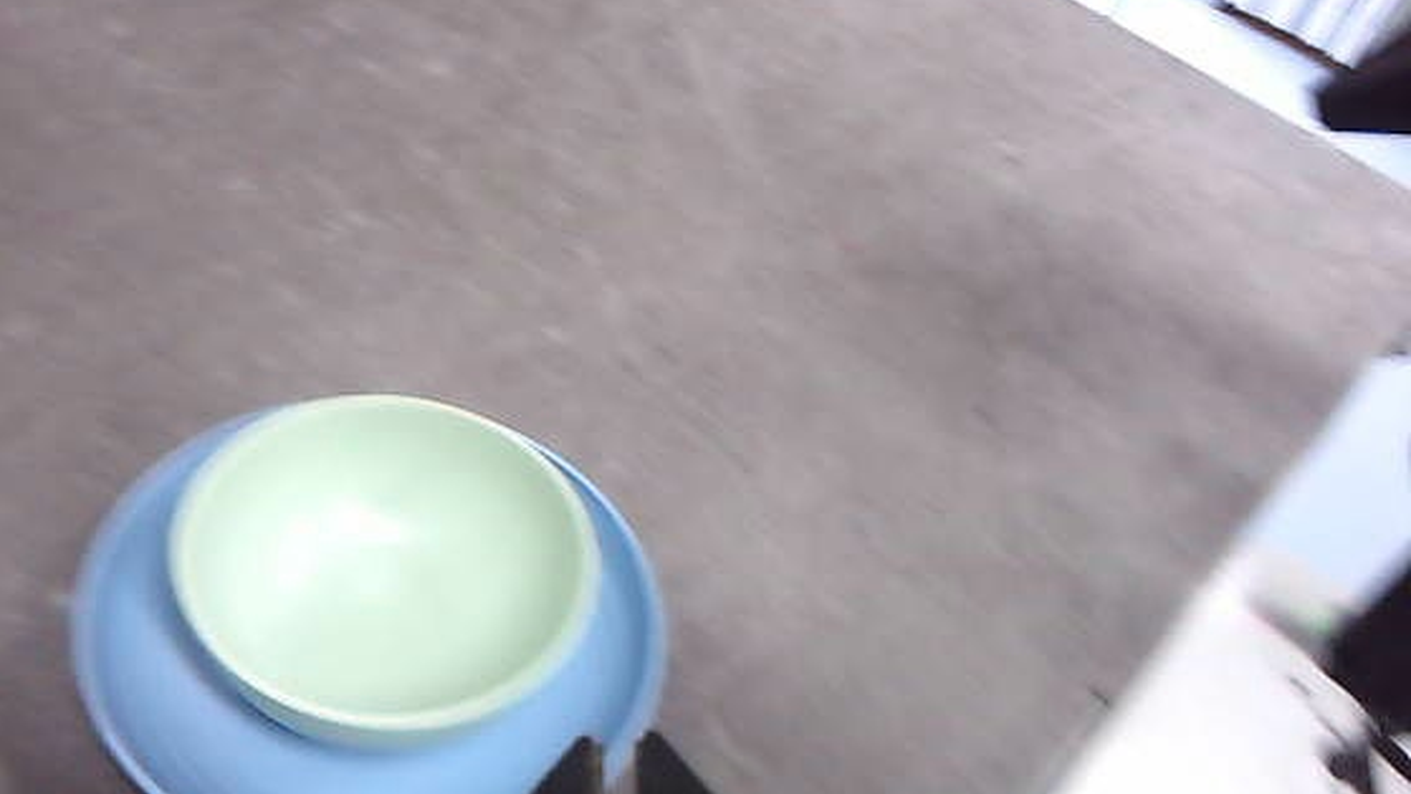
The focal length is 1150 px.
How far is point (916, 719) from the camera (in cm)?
45.3
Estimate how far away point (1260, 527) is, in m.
0.571
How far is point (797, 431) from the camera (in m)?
0.549
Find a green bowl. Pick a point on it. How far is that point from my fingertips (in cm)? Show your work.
Where the fingertips would meet: pixel (630, 770), depth ~ 12.3 cm
Green bowl: pixel (385, 562), depth ~ 42.9 cm
Forward = object depth - fingertip depth = 42.9 - 12.3 = 30.6 cm
Right of the fingertips ~ -8.9 cm
Down from the fingertips ~ -0.4 cm
Straight-line distance = sqrt(forward**2 + right**2 + down**2) = sqrt(30.6**2 + (-8.9)**2 + (-0.4)**2) = 31.9 cm
